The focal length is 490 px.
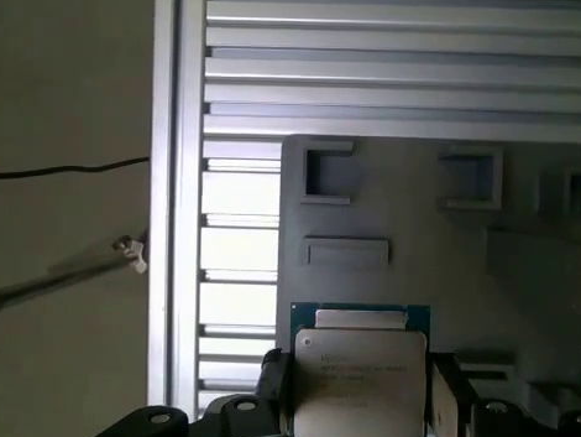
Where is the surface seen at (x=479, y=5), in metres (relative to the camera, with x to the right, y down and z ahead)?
(0.132, -0.149, 0.334)

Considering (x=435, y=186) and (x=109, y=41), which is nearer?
(x=435, y=186)

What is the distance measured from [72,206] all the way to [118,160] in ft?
0.518

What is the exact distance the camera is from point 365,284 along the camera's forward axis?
339mm

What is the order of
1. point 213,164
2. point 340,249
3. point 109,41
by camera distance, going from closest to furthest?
1. point 340,249
2. point 213,164
3. point 109,41

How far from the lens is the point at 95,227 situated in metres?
1.213

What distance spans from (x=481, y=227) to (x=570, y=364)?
0.386 ft

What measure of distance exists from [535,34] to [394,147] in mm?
128

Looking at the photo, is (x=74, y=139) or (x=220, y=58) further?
(x=74, y=139)

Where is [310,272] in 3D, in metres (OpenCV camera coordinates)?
(0.015, 0.038, 0.341)

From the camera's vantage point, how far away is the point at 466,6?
334 mm

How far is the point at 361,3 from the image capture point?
340 mm

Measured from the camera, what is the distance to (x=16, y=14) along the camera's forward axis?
1.212 meters

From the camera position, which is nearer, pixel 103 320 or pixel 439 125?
pixel 439 125

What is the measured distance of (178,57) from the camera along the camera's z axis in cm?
35.6

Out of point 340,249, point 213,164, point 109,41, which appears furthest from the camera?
point 109,41

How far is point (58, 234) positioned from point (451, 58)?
112.2cm

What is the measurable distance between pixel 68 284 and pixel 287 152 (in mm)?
429

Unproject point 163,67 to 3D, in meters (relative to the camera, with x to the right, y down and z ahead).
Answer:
(-0.089, -0.106, 0.350)

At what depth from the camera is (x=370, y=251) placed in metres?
0.329

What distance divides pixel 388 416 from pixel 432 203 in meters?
0.206

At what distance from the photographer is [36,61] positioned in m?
1.210

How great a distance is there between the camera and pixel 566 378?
0.332 meters
